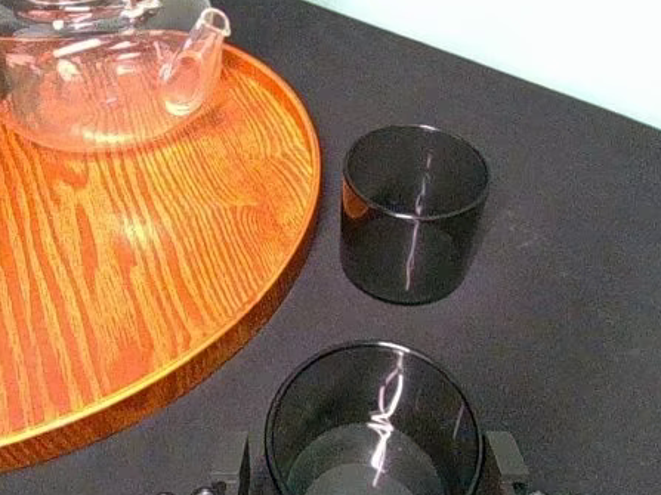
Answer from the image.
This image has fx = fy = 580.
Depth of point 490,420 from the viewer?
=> 0.234 m.
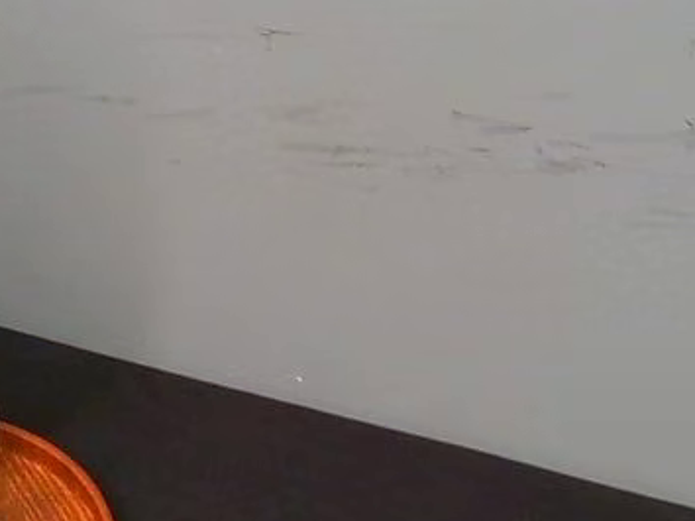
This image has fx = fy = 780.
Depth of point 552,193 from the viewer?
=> 0.389 m.
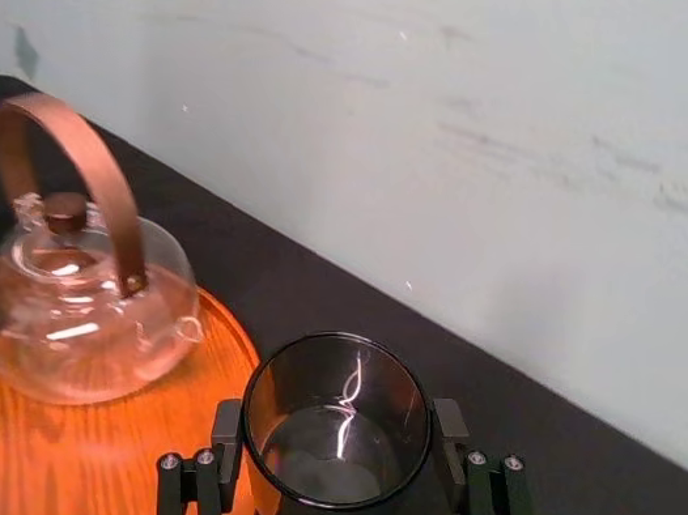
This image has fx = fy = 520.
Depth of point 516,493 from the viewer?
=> 0.149 m.
